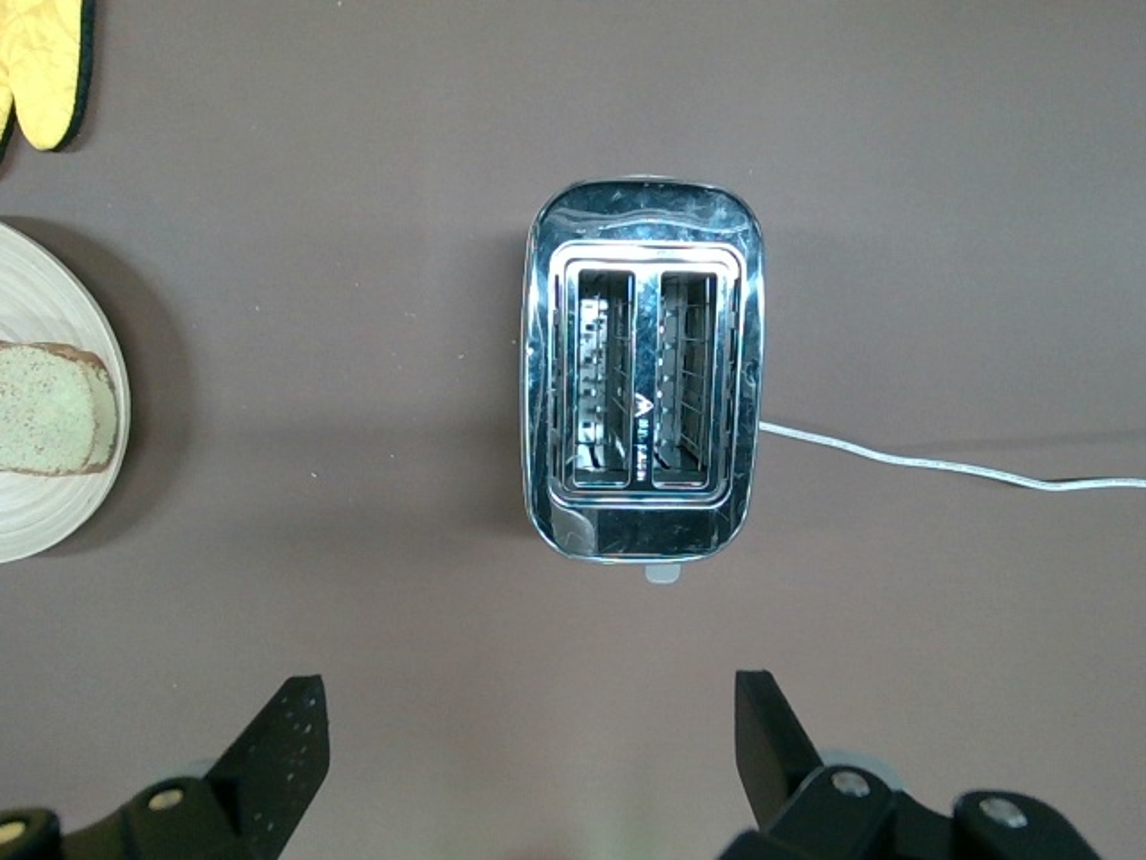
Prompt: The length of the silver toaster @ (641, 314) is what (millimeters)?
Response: close to 246mm

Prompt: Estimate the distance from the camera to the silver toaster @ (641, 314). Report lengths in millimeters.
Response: Roughly 438mm from the viewpoint.

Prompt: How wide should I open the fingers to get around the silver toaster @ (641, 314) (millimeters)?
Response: The silver toaster @ (641, 314): about 156mm.

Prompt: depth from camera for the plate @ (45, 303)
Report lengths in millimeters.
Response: Depth: 576mm.

